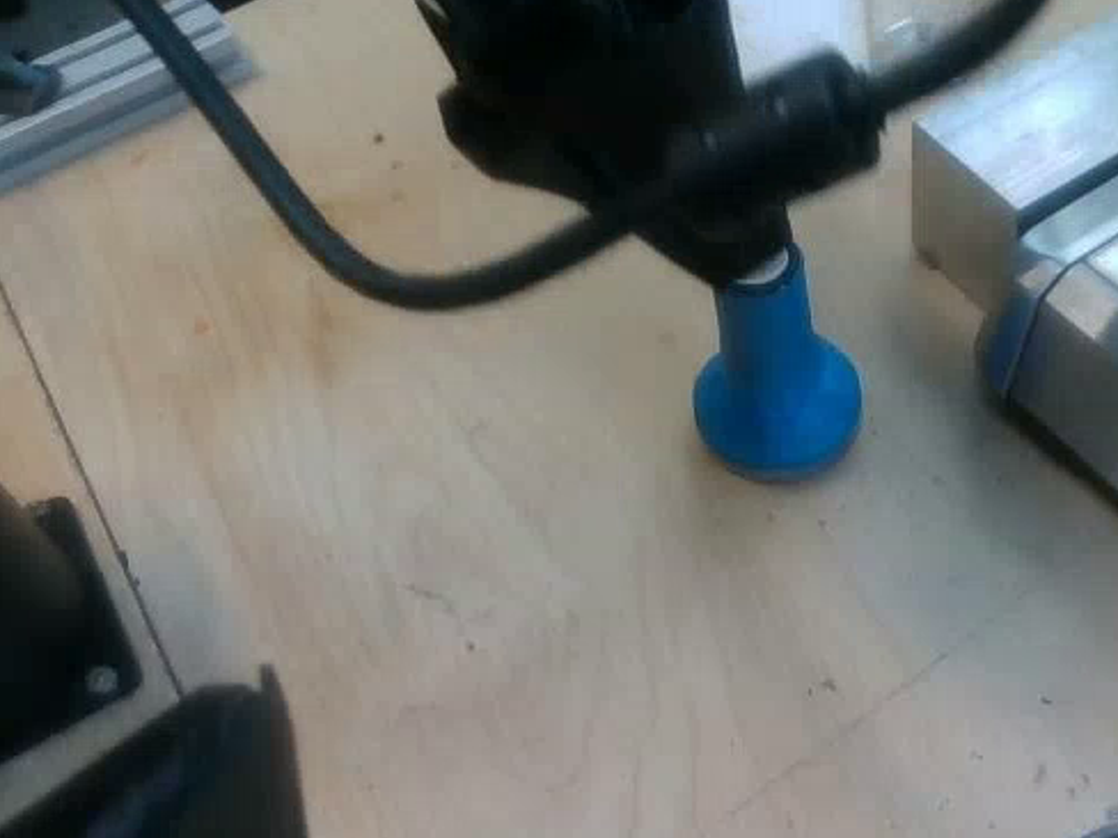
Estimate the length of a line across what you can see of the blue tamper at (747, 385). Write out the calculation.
Physical span ≈ 4.6 cm
Endpoints: (695, 410), (834, 346)
Apparent span = √((834 − 695)² + (410 − 346)²) = 153 px
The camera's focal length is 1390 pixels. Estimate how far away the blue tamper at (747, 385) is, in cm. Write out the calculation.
Depth = focal length × physical span ÷ apparent span = 1390 × 4.6 ÷ 153 = 41.8 cm
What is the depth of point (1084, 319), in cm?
37.1
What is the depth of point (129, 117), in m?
0.551
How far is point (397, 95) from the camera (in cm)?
54.6
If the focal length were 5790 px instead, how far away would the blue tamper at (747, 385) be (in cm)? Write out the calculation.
Depth = focal length × physical span ÷ apparent span = 5790 × 4.6 ÷ 153 = 174.1 cm
